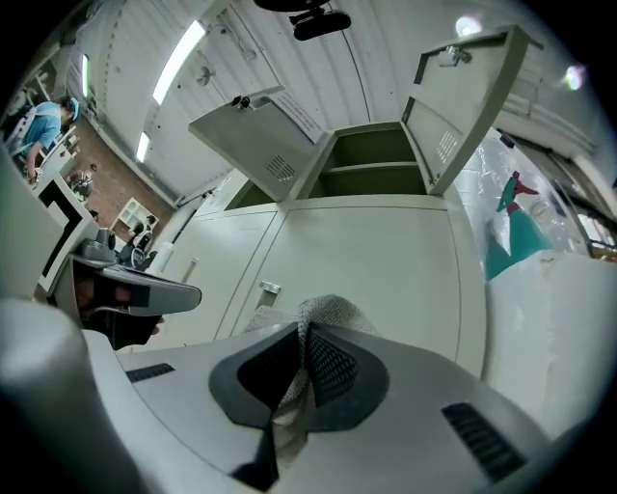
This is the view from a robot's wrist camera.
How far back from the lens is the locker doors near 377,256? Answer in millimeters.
I'd say 163 mm.
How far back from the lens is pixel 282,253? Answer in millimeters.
I'd say 225 mm.
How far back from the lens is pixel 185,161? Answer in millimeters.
I'd say 2305 mm.
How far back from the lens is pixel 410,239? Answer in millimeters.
I'd say 155 mm.
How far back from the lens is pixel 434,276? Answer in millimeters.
I'd say 123 mm.
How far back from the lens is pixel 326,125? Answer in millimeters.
I'd say 1285 mm.
